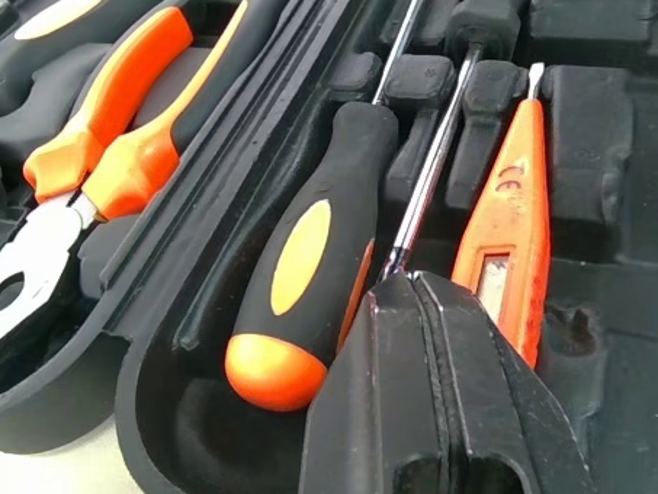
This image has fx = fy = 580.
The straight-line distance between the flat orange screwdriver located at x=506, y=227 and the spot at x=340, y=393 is 6.4cm.
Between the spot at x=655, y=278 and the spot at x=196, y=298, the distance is 10.2cm.
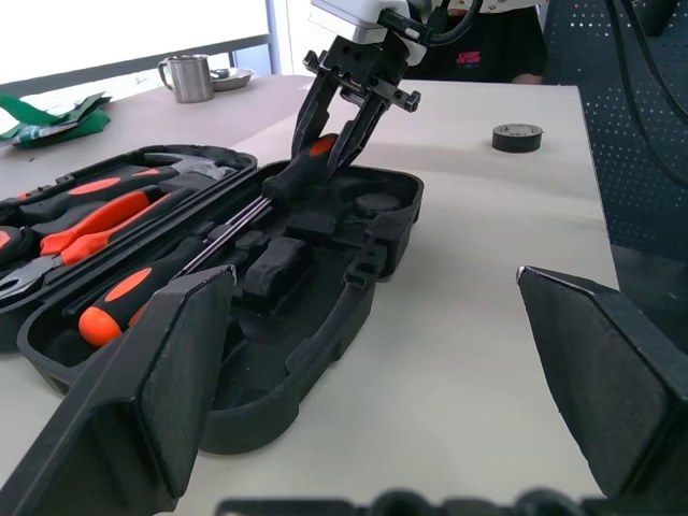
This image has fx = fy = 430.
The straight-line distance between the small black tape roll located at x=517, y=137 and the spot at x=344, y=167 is 23.3cm.
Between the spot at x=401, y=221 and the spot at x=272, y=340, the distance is 11.0cm.
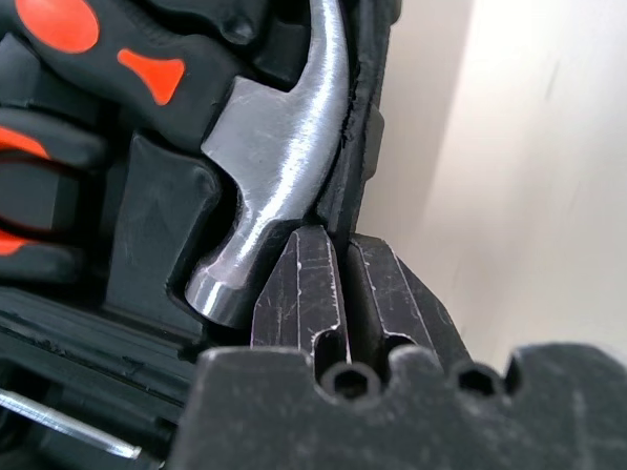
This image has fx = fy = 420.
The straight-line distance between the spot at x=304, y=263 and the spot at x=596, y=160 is 9.1cm.
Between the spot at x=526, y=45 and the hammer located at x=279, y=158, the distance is 8.7cm.
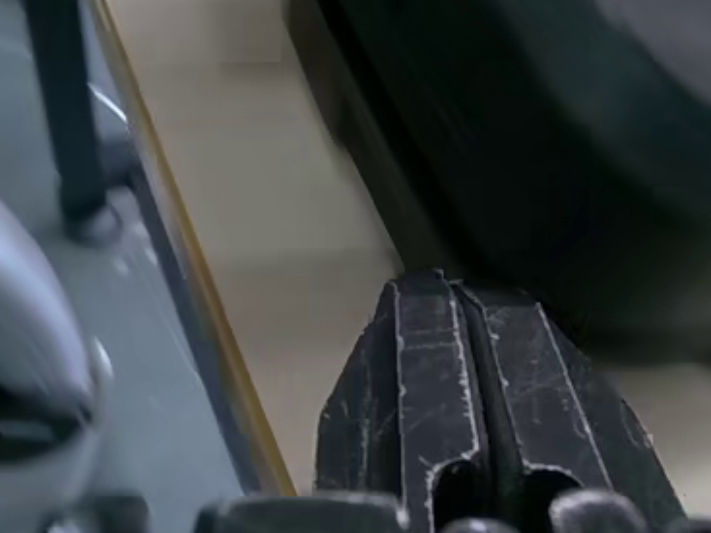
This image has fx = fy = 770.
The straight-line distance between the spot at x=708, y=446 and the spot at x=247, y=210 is 9.7cm.
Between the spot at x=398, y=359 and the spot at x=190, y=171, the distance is 8.6cm.
